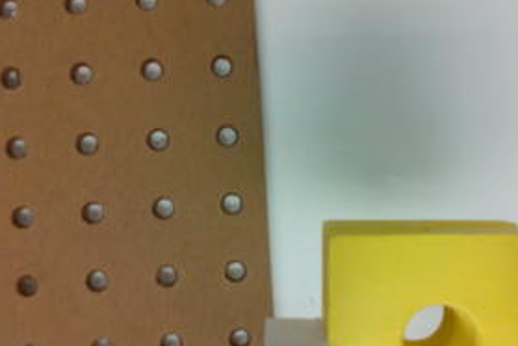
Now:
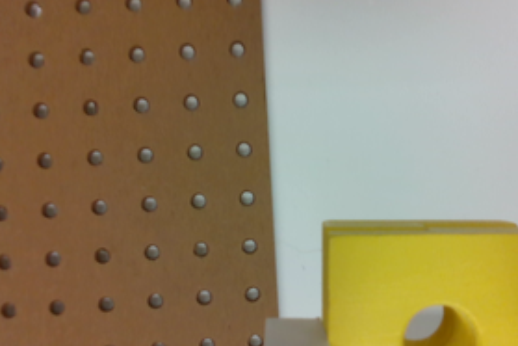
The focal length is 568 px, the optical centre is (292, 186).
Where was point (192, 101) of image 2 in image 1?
[153, 68]
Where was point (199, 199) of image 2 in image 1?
[164, 206]
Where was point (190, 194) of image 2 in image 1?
[151, 199]
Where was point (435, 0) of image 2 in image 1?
out of view
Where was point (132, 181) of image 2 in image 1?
[69, 181]
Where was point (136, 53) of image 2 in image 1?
out of view
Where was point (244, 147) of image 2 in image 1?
[227, 133]
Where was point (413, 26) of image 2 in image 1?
out of view
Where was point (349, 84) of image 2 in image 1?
[375, 44]
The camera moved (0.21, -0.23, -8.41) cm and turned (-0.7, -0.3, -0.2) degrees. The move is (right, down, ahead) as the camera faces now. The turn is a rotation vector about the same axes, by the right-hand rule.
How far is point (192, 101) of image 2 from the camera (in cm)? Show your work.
In image 1: (153, 68)
Lens distortion: small
Corrected for the turn = (153, 68) rotated by (0.7, 0.3, 0.2) degrees = (156, 60)
Disparity in y = 60 − 101 = -41 px
Pixels from centre = 60 − 186 = -126 px
Depth = (focal length × move down − pixels from centre × move ahead) / disparity = (568 × (-0.23) − (-126) × (-8.41)) / (-41) = (-130.64 − 1059.66) / (-41) = -1190.3 / (-41) = 29.0 cm
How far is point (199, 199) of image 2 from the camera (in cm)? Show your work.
In image 1: (164, 206)
Lens distortion: small
Corrected for the turn = (164, 206) rotated by (0.7, 0.3, 0.2) degrees = (167, 199)
Disparity in x = 167 − 199 = -32 px
Pixels from centre = 167 − 292 = -125 px
Depth = (focal length × move right − pixels from centre × move ahead) / disparity = (568 × 0.21 − (-125) × (-8.41)) / (-32) = (119.28 − 1051.25) / (-32) = -931.97 / (-32) = 29.1 cm
